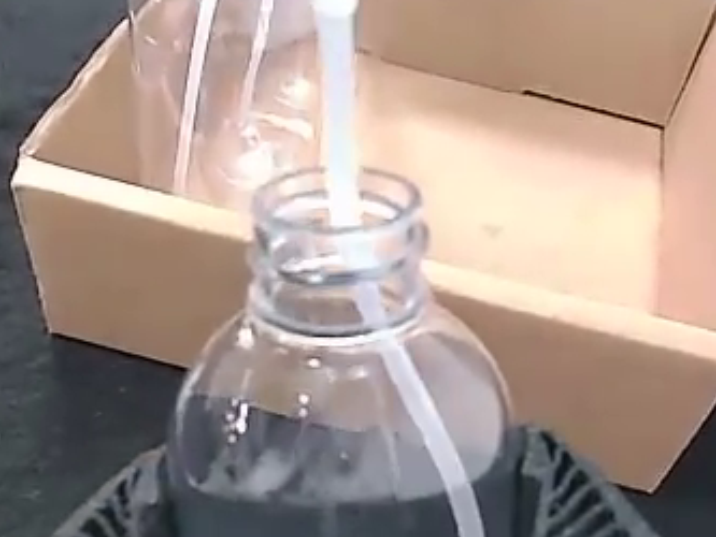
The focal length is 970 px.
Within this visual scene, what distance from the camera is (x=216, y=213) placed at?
20.7 centimetres

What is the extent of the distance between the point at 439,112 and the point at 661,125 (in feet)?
0.239

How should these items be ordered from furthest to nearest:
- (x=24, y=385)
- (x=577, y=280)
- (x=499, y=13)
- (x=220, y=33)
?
(x=499, y=13) > (x=577, y=280) > (x=24, y=385) > (x=220, y=33)

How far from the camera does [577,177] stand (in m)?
0.296

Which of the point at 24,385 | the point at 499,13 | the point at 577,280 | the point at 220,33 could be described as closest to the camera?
the point at 220,33

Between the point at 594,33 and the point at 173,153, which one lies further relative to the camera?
the point at 594,33

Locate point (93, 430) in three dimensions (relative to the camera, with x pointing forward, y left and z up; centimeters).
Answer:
(22.3, 6.0, -3.7)

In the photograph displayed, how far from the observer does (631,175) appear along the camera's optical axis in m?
0.299

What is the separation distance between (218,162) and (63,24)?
0.453ft

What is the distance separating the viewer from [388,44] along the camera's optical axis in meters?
0.326

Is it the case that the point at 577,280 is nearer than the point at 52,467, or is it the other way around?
the point at 52,467

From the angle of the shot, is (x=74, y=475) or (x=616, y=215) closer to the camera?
(x=74, y=475)

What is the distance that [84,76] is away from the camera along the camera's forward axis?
0.231 m

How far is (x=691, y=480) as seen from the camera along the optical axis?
0.751 ft

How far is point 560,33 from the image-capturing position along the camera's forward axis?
30.9cm

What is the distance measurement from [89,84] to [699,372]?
0.151 meters

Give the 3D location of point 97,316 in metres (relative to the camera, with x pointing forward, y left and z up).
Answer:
(0.232, 0.061, -0.011)

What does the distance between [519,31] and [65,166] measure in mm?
155

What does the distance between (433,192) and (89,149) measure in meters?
0.099

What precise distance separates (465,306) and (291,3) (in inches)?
2.74

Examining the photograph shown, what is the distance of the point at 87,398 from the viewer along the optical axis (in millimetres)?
229

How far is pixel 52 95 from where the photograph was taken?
0.299 m

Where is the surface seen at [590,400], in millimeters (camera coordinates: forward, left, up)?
(211, -51, -29)
